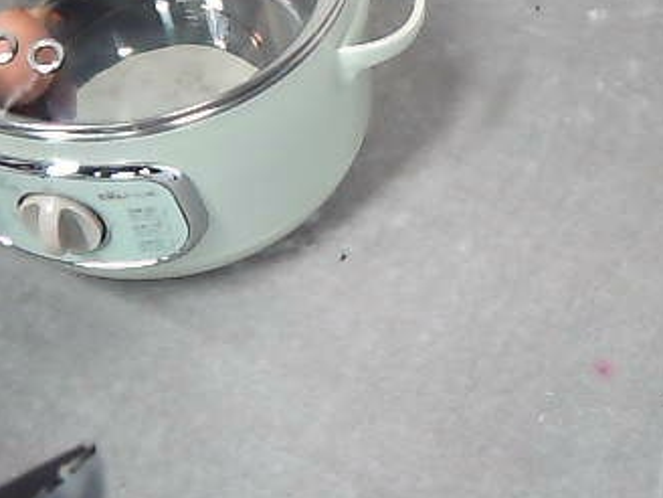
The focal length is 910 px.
<question>how much do we shift the wrist sideways to center the fingers on the egg at pixel <13, 53>
(Unit: inches)</question>
<answer>Left by 8.2 in.</answer>
<question>In the wrist camera, up or down from the end effector centerline, how far is the egg at pixel <13, 53>? (Unit: inches)</question>
<answer>Up by 0.5 in.</answer>
<question>How far does the TCP still need to travel forward to reach the level of the egg at pixel <13, 53>? (Unit: inches)</question>
<answer>15.5 in.</answer>
